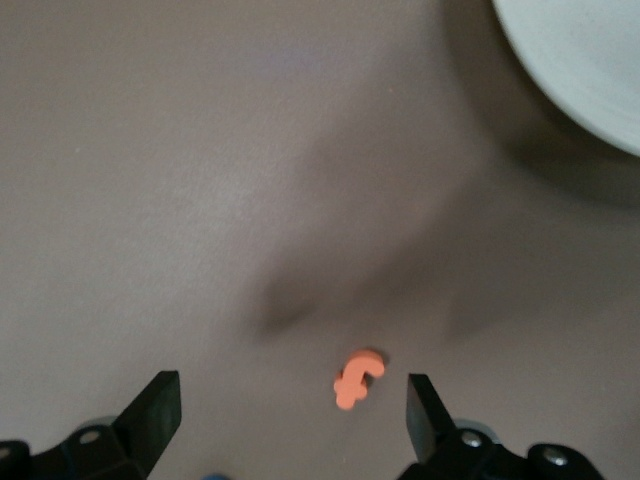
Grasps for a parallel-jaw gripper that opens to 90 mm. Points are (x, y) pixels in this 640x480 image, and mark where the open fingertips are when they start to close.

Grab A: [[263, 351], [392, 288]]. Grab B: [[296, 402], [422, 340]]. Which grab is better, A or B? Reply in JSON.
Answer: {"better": "B", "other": "misses"}

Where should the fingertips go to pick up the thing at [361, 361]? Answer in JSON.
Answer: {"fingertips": [[324, 352], [386, 395]]}

